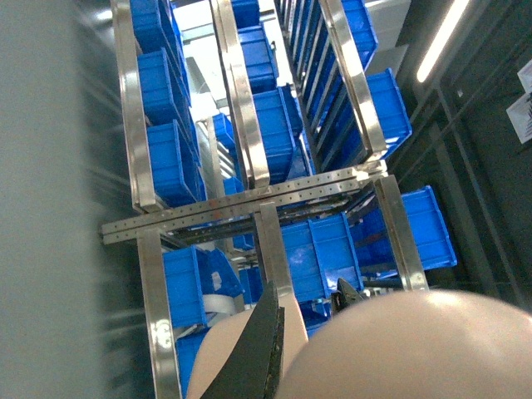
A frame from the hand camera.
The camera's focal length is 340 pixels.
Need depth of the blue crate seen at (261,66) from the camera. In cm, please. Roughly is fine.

172 cm

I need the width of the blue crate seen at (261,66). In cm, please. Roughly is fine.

15 cm

